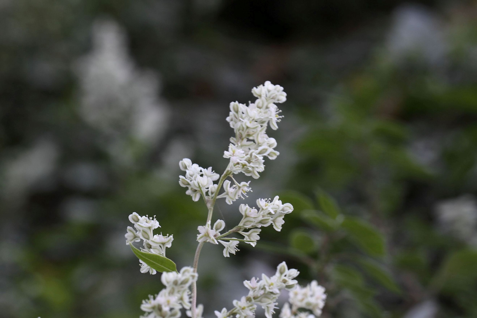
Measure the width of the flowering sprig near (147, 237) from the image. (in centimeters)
1.8 centimeters
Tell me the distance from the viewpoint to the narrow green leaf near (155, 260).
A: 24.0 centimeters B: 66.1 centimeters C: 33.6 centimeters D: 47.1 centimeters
A
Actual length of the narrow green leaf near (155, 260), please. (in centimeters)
1.9 centimeters
